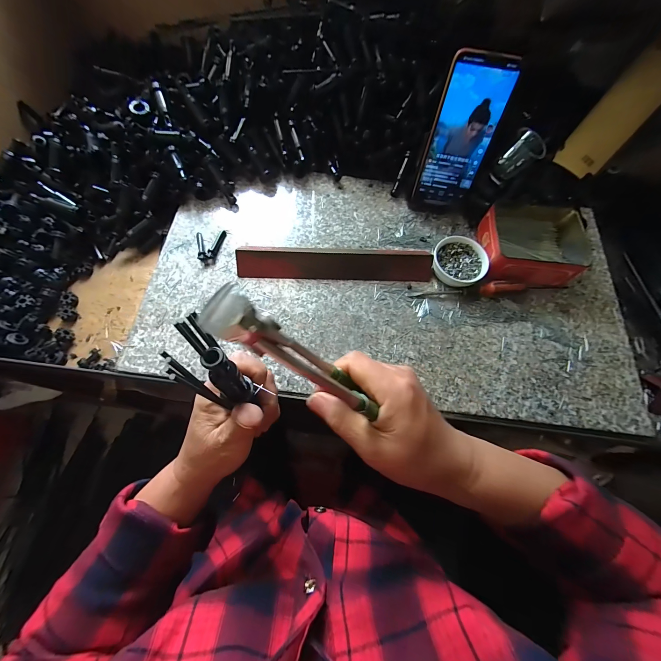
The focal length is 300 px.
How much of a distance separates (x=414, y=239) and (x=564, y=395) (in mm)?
278

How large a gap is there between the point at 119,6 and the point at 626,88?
85.0 centimetres

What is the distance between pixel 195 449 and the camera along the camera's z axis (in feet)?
0.742

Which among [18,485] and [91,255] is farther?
[18,485]

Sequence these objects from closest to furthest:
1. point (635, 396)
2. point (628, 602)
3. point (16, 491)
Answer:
point (628, 602) < point (635, 396) < point (16, 491)

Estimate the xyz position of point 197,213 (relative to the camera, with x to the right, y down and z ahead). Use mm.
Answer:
(-197, -174, 440)

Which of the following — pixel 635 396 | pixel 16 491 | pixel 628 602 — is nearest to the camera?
pixel 628 602

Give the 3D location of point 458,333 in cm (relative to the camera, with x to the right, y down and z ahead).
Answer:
(16.7, 0.3, 38.6)

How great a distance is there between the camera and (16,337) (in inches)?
13.96

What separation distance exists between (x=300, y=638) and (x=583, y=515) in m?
0.205

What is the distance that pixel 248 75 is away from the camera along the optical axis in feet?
1.444

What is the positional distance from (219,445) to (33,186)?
0.457m

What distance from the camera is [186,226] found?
0.425 meters

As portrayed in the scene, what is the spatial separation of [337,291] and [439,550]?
1.253 ft

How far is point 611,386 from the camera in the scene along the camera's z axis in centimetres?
37.0

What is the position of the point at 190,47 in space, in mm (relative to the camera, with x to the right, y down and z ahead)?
(-247, -498, 521)

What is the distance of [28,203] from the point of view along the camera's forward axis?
15.63 inches

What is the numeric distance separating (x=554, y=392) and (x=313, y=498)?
1.234 feet

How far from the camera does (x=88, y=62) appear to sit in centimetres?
52.0

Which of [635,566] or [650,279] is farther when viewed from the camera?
[650,279]

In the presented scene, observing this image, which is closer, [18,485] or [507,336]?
[507,336]

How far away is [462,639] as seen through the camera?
17.4 centimetres

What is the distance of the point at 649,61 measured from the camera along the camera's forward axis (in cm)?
43.4
